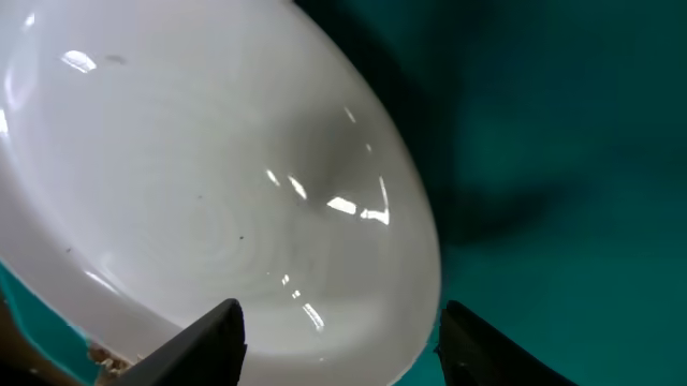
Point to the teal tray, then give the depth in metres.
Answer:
[558,128], 0.088 metres

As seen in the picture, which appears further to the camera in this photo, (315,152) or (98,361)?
(98,361)

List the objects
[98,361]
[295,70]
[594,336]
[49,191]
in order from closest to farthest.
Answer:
[295,70], [594,336], [49,191], [98,361]

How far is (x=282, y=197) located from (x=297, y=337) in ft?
0.211

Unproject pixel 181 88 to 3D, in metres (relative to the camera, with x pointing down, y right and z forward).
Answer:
(-0.030, -0.047, 0.102)

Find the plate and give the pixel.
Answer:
[215, 193]

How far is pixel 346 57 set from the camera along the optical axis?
0.094 metres

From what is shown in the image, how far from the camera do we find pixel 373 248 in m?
0.108

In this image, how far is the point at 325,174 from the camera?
101mm

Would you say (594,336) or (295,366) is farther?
(295,366)

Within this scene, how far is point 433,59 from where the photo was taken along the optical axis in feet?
0.290

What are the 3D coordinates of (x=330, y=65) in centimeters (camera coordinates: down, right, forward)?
(-3.1, -0.3, 8.6)

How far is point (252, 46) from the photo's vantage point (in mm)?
89

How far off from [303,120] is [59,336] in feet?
0.764

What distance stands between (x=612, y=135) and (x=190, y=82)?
11.3cm

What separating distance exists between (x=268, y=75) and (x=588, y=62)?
77 mm

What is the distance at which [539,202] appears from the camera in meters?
0.099

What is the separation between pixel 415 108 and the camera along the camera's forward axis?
9.6 cm

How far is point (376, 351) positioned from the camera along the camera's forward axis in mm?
126
